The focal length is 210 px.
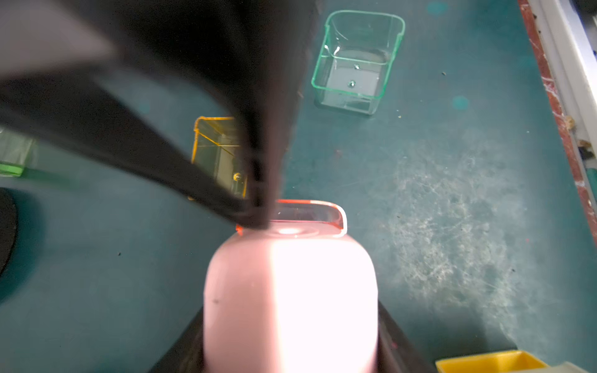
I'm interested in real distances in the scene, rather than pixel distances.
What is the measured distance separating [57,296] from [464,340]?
12.24 inches

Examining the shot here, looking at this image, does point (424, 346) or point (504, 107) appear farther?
point (504, 107)

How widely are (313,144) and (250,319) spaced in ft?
0.419

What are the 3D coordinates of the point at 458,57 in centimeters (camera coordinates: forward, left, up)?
(16.3, -12.7, 9.0)

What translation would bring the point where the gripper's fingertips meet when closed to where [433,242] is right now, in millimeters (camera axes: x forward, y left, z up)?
(43, -91, 12)

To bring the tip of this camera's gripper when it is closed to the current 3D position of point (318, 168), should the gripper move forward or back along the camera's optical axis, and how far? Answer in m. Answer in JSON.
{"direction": "forward", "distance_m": 0.069}

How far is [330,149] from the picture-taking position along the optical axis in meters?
0.166

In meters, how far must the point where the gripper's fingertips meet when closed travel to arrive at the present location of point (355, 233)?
0.070

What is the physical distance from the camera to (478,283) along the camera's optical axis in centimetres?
12.9

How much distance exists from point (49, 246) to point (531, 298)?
0.375 m

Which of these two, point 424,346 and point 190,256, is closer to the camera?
point 424,346

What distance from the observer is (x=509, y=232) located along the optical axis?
0.132 m

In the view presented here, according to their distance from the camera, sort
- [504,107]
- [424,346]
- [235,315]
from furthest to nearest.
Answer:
1. [504,107]
2. [424,346]
3. [235,315]

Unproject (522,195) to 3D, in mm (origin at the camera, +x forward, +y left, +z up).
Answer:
(135, -147, -10)

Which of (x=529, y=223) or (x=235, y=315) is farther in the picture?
(x=529, y=223)

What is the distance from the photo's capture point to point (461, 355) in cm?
12.3

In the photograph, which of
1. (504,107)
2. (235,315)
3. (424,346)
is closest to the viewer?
(235,315)

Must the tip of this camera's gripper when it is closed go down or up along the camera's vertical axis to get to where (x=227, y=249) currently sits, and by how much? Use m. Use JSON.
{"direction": "up", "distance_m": 0.028}

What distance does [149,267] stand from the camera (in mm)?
172

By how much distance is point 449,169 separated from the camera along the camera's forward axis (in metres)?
0.147

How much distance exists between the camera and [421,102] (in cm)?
16.1

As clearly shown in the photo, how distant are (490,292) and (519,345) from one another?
0.089 ft

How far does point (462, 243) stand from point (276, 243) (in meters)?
0.134

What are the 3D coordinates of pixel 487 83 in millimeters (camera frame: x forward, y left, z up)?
(155, -142, 67)

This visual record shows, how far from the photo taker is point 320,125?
0.172 m

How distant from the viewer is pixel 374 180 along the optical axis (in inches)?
6.07

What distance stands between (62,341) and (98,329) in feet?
0.112
